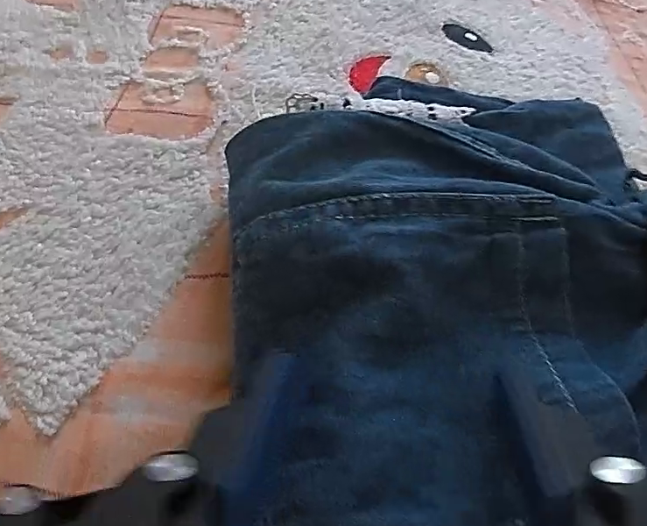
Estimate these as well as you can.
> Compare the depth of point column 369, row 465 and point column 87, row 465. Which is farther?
Point column 87, row 465
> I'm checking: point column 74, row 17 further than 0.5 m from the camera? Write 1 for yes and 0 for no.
0
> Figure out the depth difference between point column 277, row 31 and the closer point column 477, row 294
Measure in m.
0.121 m
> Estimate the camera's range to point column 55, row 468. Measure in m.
0.131 m
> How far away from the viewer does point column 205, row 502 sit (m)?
0.075 m
